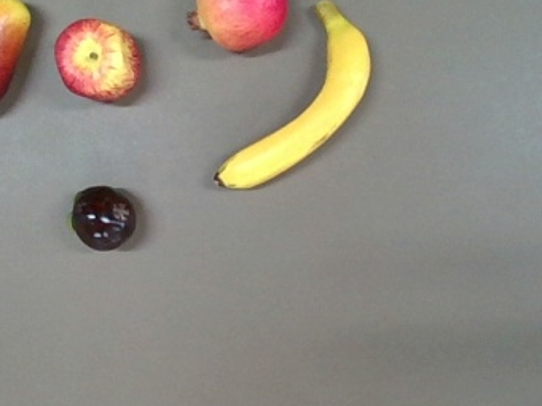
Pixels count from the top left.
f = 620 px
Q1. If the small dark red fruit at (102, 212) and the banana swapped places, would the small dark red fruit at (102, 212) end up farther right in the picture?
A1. yes

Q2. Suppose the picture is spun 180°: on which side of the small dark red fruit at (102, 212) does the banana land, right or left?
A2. left

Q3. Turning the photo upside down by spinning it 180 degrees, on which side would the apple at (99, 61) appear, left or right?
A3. right

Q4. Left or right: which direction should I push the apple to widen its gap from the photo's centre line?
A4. left

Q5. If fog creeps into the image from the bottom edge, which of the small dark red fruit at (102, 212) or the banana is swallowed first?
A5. the small dark red fruit

